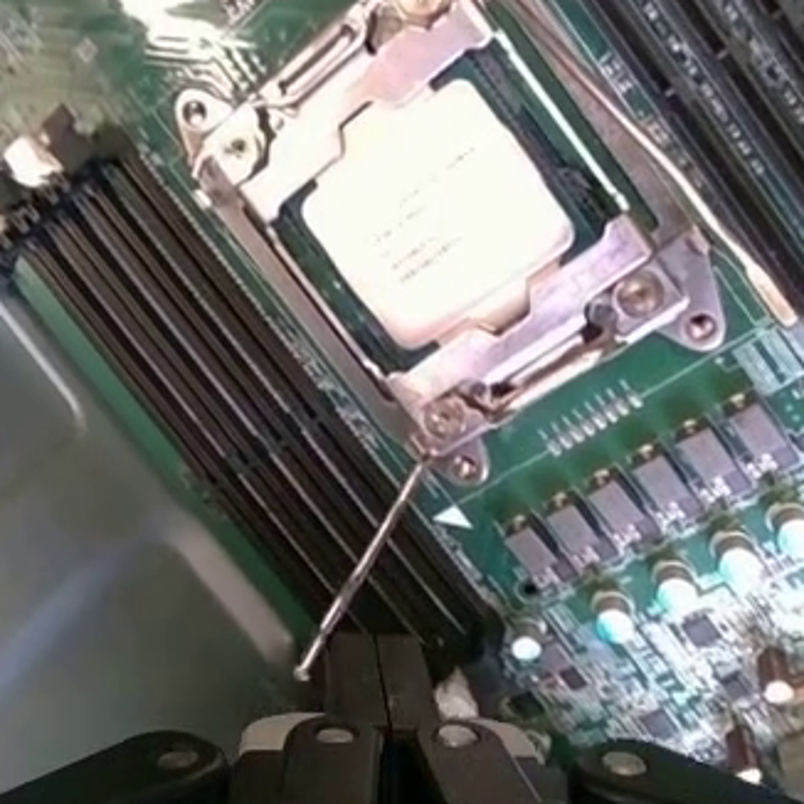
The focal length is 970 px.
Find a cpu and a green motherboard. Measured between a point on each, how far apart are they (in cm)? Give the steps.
Cpu: at (427, 218), depth ≈ 18.9 cm
Green motherboard: at (632, 413), depth ≈ 19.9 cm
Gap across the image ≈ 5.8 cm
Depth gap = 19.9 - 18.9 = 1.0 cm
Distance = sqrt(gap across the image^2 + depth gap^2) = sqrt(5.8^2 + 1.0^2) = 5.9 cm
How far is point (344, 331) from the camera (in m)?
0.20
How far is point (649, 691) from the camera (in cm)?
22.0
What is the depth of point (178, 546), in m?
0.23
